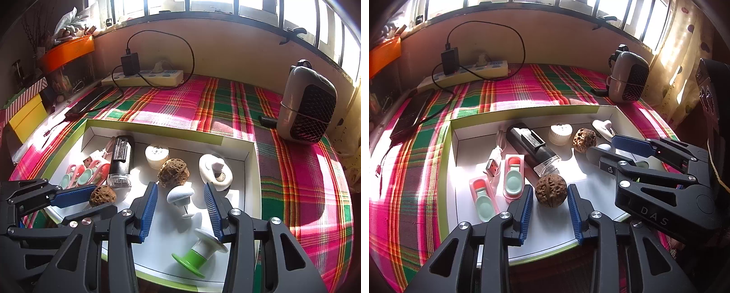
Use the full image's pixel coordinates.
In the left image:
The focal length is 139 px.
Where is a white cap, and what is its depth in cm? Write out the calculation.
Location: (157, 155)
Edges: (149, 164), (161, 147)
Size in the image = √((161 − 149)² + (164 − 147)²) = 21 px
Physical size ≈ 2.4 cm
Distance from the camera = focal length × physical size ÷ size in the image = 139 × 2.4 ÷ 21 = 15.9 cm
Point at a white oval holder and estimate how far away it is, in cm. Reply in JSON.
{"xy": [215, 172], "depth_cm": 13.1}
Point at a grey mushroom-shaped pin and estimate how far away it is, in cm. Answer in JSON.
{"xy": [180, 196], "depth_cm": 11.5}
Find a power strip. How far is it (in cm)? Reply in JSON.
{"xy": [165, 79], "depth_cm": 31.2}
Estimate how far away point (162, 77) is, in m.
0.314
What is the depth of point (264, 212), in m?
0.120
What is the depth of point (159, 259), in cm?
9.5
